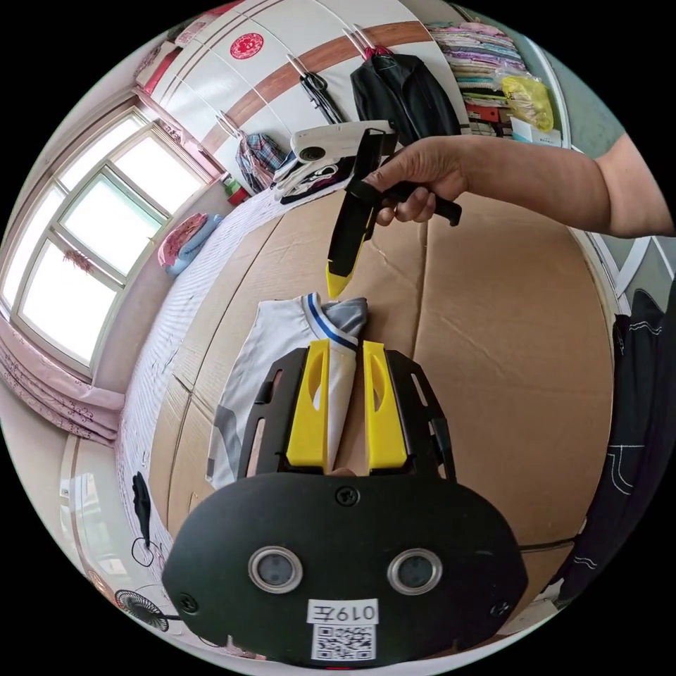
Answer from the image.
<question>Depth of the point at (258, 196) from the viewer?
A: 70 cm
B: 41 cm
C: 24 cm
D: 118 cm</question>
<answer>D: 118 cm</answer>
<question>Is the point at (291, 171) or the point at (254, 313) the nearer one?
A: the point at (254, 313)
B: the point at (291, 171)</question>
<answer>A: the point at (254, 313)</answer>
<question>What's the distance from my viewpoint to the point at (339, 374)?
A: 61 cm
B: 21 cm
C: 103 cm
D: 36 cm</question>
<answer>B: 21 cm</answer>
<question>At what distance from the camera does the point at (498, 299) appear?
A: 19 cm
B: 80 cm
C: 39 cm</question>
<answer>A: 19 cm</answer>
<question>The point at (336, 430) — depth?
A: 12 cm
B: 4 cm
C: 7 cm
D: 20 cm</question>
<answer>D: 20 cm</answer>
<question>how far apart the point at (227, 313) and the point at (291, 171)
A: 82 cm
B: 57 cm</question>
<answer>B: 57 cm</answer>
